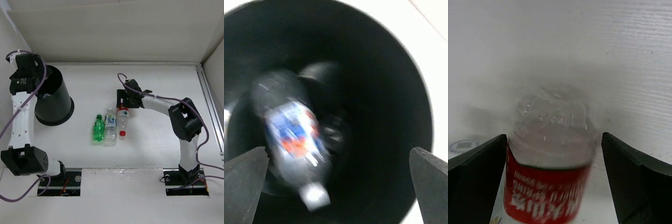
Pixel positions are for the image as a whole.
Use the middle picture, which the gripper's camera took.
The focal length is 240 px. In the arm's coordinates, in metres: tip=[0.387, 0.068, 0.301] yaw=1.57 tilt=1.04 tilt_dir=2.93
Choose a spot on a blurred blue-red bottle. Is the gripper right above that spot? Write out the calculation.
Blurred blue-red bottle: pixel (294, 140)
Spot straight below the gripper: (302, 152)
Offset right in the picture: about -0.010 m
Offset up in the picture: about 0.014 m
Picture right, in the arm's axes = (cos(yaw), sin(yaw)) = (cos(1.57), sin(1.57)) = (0.001, 1.000)
Picture up, in the arm's axes = (-sin(yaw), cos(yaw)) = (-1.000, 0.001)
Move = offset right * picture right + offset up * picture up = -0.010 * (0.001, 1.000) + 0.014 * (-1.000, 0.001) = (-0.014, -0.010) m
Goal = tip + move = (0.387, 0.068) + (-0.014, -0.010) = (0.373, 0.058) m
Distance to move = sqrt((-0.014)^2 + (-0.010)^2) = 0.017 m
Lined up (within 0.02 m)? 0.017 < 0.02, so yes
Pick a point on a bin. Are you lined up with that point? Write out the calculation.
Bin: pixel (393, 92)
Spot straight below the gripper: (302, 152)
Offset right in the picture: about 0.085 m
Offset up in the picture: about 0.062 m
Picture right, in the arm's axes = (cos(yaw), sin(yaw)) = (cos(1.57), sin(1.57)) = (0.001, 1.000)
Picture up, in the arm's axes = (-sin(yaw), cos(yaw)) = (-1.000, 0.001)
Move = offset right * picture right + offset up * picture up = 0.085 * (0.001, 1.000) + 0.062 * (-1.000, 0.001) = (-0.062, 0.085) m
Goal = tip + move = (0.387, 0.068) + (-0.062, 0.085) = (0.325, 0.153) m
Distance to move = sqrt((-0.062)^2 + 0.085^2) = 0.105 m
Lined up (within 0.02 m)? 0.105 >= 0.02, so no
